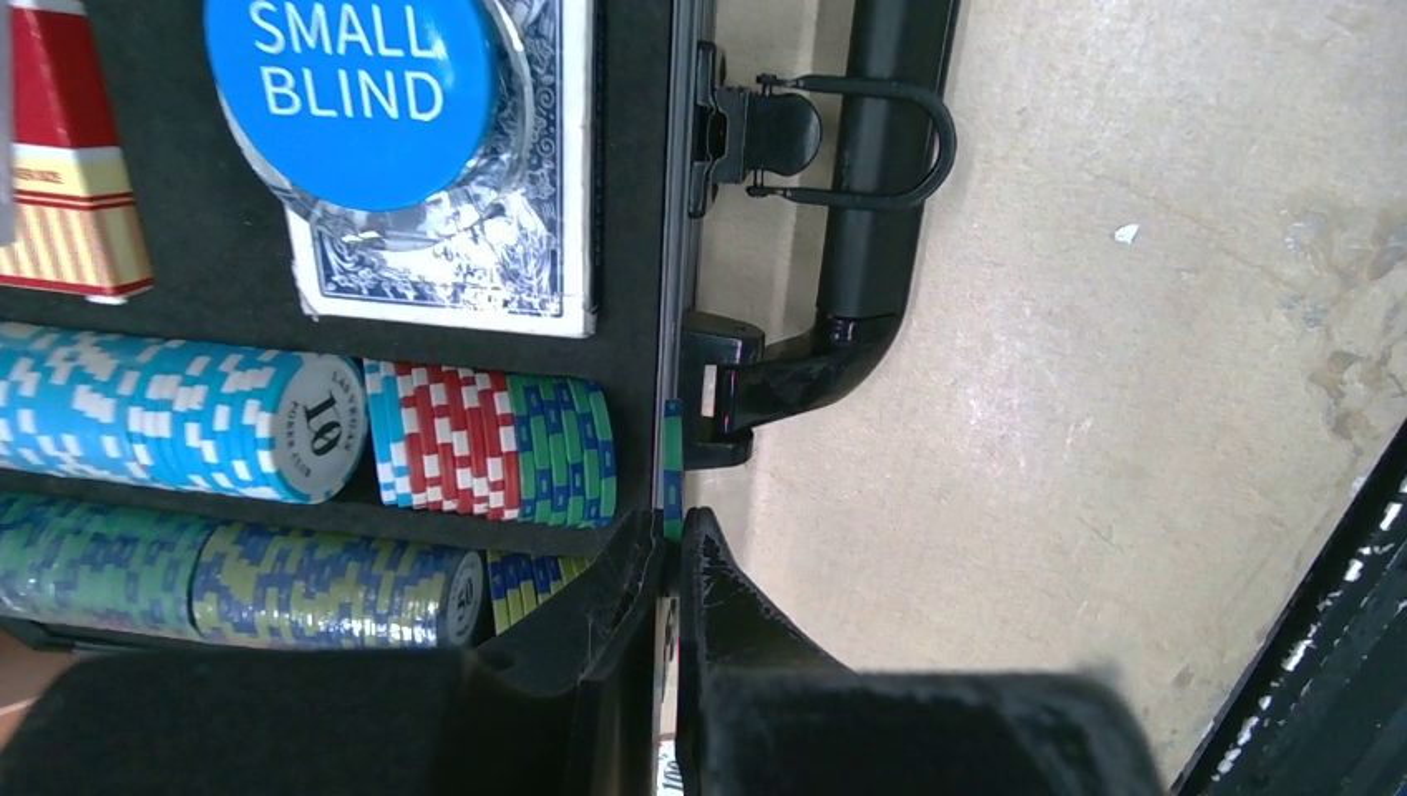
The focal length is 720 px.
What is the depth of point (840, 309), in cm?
18.2
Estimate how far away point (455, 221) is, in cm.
14.4
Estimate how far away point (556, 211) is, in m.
0.14
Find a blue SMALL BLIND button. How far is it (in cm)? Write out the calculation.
Location: (359, 78)
Edge pixels: (228, 105), (495, 105)
Span in pixels = 495 - 228 = 267 px
Physical span ~ 4.9 cm
Distance from the camera = focal length * physical span / span in pixels = 720 * 4.9 / 267 = 13.2 cm
